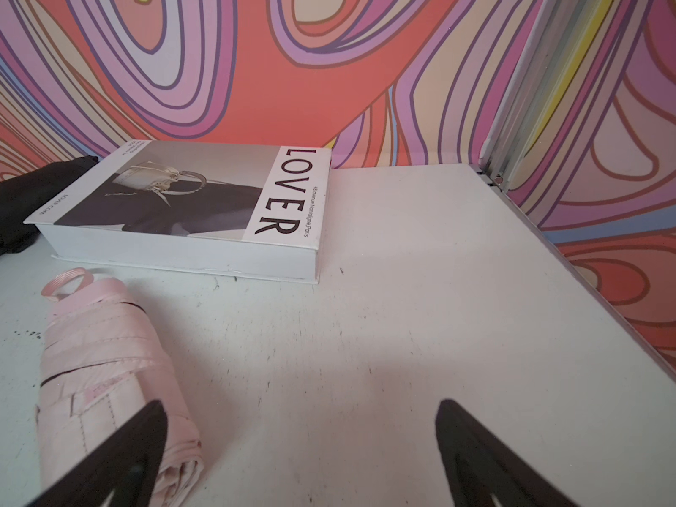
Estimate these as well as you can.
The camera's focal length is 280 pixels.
the spot at pixel (308,372)-to-spot at pixel (534,159) depth gap ... 19.1 centimetres
the spot at pixel (61,224)-to-spot at pixel (596,257) depth gap ... 9.5 centimetres
the spot at pixel (215,300)-to-spot at pixel (188,190) depth gap ... 4.3 centimetres
measured distance the spot at pixel (596,257) to the spot at pixel (534,159) ... 13.4 centimetres
Euclidean the spot at pixel (188,190)–the spot at pixel (61,224) ... 11.1 centimetres
